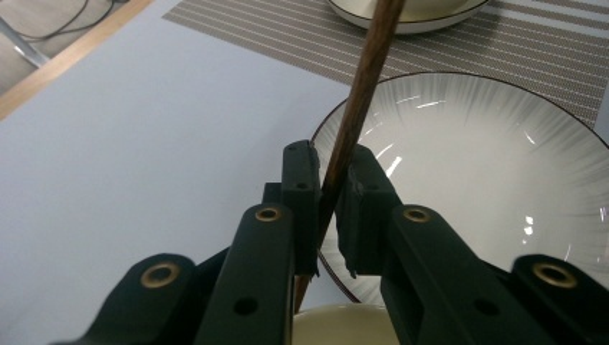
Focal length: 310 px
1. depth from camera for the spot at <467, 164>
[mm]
Approx. 217 mm.
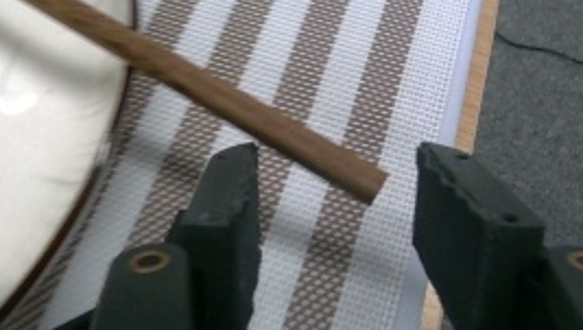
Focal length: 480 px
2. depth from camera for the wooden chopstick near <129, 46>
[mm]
Approx. 90 mm.
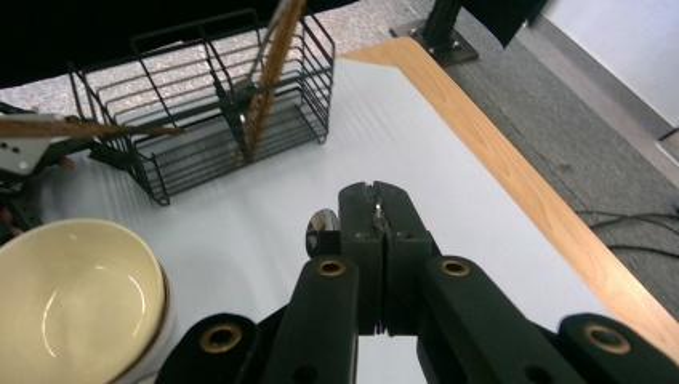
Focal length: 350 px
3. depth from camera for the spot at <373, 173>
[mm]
Approx. 421 mm.
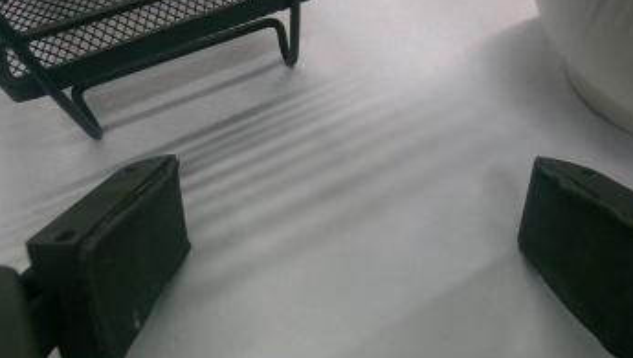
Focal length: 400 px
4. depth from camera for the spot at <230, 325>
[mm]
Approx. 91 mm.
